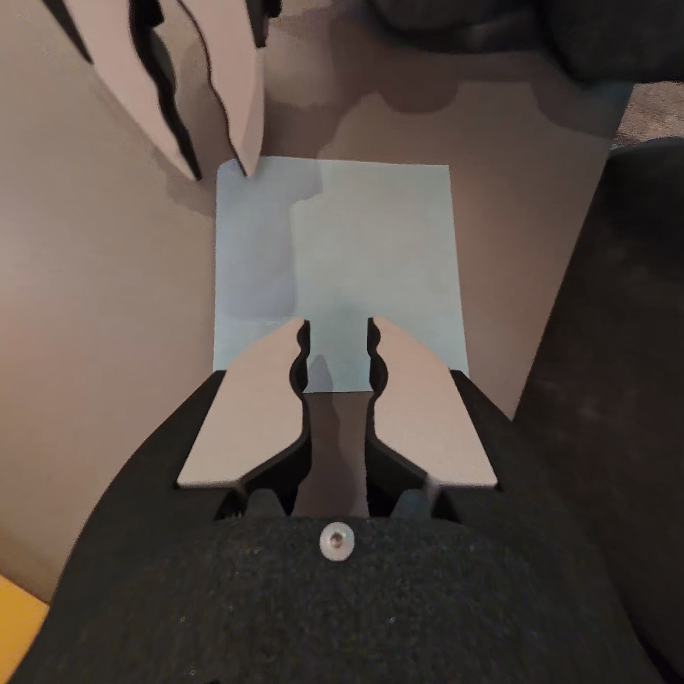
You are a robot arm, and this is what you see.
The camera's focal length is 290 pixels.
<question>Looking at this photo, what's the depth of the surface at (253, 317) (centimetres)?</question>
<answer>17.5 cm</answer>
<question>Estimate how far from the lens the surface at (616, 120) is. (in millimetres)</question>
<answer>212 mm</answer>
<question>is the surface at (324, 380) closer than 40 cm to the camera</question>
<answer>yes</answer>
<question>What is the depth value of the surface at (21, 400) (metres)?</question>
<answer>0.161 m</answer>
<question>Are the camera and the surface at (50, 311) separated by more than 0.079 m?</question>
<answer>yes</answer>
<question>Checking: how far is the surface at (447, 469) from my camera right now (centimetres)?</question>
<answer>6.4 cm</answer>
